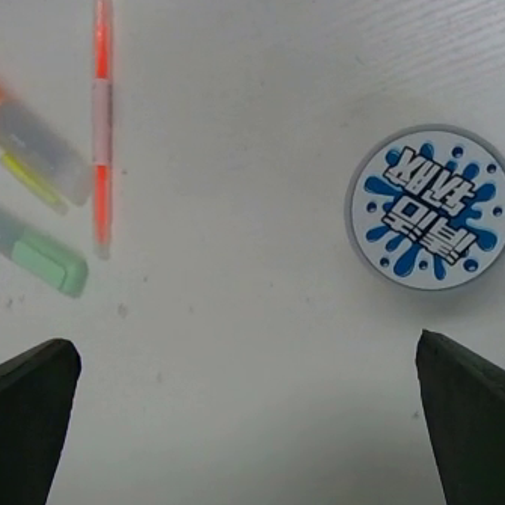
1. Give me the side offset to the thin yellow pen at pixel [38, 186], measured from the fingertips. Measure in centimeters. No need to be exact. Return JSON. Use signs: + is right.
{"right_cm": -13}
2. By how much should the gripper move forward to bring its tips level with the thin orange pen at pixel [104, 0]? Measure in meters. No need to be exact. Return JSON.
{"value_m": 0.25}
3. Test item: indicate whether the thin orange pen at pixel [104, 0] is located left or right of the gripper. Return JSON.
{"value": "left"}
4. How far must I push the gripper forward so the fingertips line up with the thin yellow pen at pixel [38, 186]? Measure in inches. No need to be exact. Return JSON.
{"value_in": 8}
